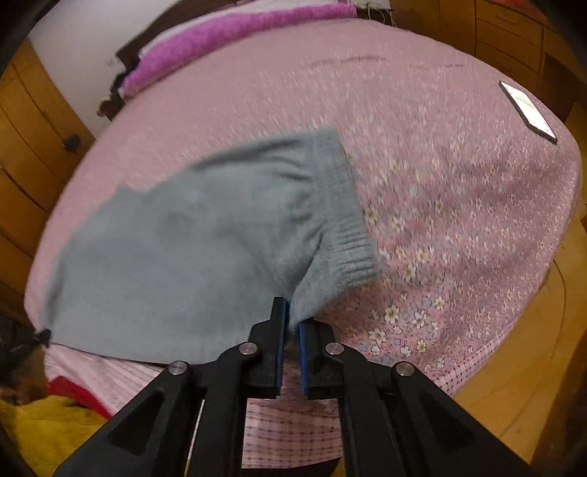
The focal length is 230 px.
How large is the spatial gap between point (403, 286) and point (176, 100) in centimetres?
61.2

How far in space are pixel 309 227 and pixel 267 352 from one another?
8.6cm

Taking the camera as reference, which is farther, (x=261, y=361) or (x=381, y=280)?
(x=381, y=280)

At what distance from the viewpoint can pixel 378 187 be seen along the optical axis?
0.159 meters

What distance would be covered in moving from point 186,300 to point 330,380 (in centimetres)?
13.2

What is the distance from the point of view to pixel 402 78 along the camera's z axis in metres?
0.244

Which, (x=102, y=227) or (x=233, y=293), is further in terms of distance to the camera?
(x=102, y=227)

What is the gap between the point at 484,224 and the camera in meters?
0.127

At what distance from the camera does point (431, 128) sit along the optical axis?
0.181 meters

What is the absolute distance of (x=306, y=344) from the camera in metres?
0.084

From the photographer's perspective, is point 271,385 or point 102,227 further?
point 102,227

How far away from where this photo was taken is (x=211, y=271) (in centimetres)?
16.0

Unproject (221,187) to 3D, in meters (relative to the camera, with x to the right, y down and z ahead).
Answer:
(-0.063, -0.046, 0.190)

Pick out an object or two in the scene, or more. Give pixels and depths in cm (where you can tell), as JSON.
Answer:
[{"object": "ribbed waistband", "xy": [352, 235], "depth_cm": 13.1}, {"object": "pants", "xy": [204, 249], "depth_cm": 17.0}, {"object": "phone", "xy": [527, 109]}]

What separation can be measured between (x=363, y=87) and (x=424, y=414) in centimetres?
32.6

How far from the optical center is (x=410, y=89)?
0.226 metres

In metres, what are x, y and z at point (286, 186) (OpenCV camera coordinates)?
(-0.005, -0.039, 0.169)

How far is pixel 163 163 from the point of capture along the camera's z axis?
0.267 m
